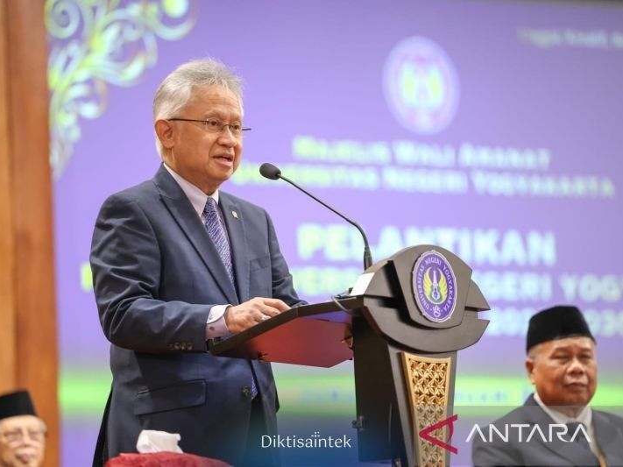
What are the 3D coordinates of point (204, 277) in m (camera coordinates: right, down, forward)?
(-0.31, 0.13, 6.02)

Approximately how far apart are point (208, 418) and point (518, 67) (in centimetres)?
534

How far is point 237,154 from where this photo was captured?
6484 mm

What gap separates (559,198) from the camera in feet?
34.5

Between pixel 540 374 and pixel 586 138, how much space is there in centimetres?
606

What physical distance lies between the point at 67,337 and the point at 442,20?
9.38ft

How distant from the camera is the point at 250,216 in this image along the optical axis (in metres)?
6.68

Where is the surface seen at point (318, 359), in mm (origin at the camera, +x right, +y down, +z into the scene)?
(20, 364, 5926)

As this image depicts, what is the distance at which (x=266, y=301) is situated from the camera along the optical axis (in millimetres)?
5277

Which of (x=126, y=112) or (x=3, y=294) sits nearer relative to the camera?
(x=3, y=294)

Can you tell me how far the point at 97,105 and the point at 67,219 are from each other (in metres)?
0.58

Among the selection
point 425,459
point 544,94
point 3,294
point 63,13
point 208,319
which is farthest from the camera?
point 544,94

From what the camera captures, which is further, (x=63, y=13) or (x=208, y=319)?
(x=63, y=13)

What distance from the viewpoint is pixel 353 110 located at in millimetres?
9993

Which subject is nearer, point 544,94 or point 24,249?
point 24,249

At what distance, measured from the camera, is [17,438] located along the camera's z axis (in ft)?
15.7

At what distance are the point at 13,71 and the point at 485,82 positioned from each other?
3240 mm

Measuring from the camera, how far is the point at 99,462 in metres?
6.15

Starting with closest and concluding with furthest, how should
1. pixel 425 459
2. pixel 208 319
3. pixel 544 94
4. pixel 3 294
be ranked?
pixel 425 459 < pixel 208 319 < pixel 3 294 < pixel 544 94

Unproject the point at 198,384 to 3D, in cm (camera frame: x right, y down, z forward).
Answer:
(-32, 42, 575)

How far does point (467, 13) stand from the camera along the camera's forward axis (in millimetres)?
10549

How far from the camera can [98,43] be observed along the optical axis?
9.20 m

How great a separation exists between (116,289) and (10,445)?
1.06m
